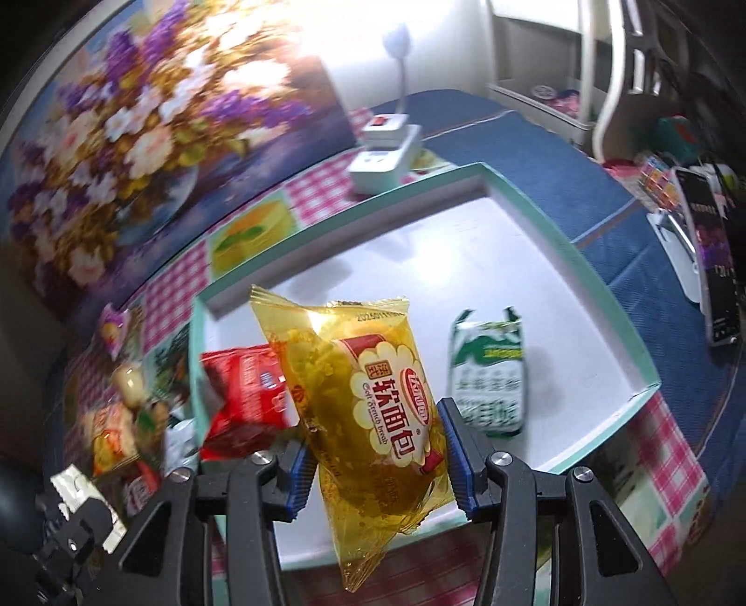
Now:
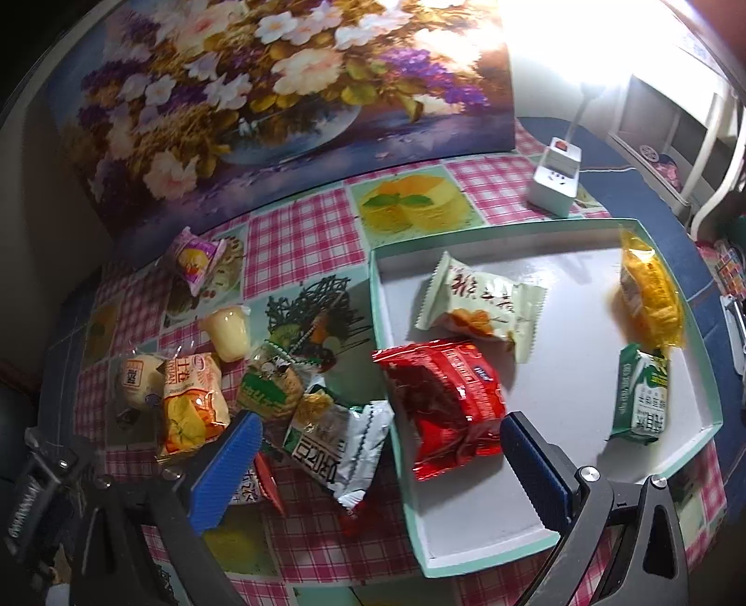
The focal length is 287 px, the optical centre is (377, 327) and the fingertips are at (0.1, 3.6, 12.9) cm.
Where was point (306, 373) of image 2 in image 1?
[172, 405]
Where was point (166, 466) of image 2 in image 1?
[97, 484]
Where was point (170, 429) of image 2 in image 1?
[95, 459]
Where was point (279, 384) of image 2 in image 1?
[151, 418]
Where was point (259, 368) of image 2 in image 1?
[144, 408]
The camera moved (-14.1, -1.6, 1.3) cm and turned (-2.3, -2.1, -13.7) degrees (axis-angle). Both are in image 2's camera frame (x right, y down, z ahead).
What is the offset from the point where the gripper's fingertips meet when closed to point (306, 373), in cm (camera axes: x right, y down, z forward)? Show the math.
In image 1: (172, 405)
Lens distortion: too large to triangulate
Depth ~ 20.2 cm
Right of the camera ~ -5.2 cm
Down from the camera ~ 3.3 cm
From the fingertips = (right, down, depth) - fingertips = (-5.2, 3.3, 20.2) - (0.1, 3.6, 12.9) = (-5.3, -0.3, 7.3) cm
Between the fingers? no
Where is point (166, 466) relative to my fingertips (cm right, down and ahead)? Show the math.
In image 1: (97, 484)
Lens distortion: too large to triangulate
Depth ~ 13.6 cm
Right of the camera ~ -14.1 cm
Down from the camera ~ 9.3 cm
From the fingertips = (right, down, depth) - fingertips = (-14.1, 9.3, 13.6) - (0.1, 3.6, 12.9) = (-14.2, 5.7, 0.7) cm
Between the fingers? no
